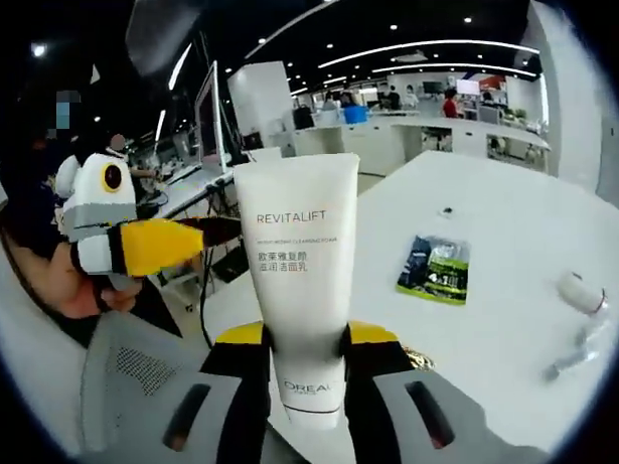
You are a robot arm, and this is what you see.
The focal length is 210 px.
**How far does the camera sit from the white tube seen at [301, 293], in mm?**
90 mm

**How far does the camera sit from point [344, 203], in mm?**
88 mm

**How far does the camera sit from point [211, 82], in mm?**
314 mm

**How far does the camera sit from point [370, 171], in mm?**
2804 mm

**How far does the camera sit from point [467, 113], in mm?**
2869 mm

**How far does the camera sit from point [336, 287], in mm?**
92 mm

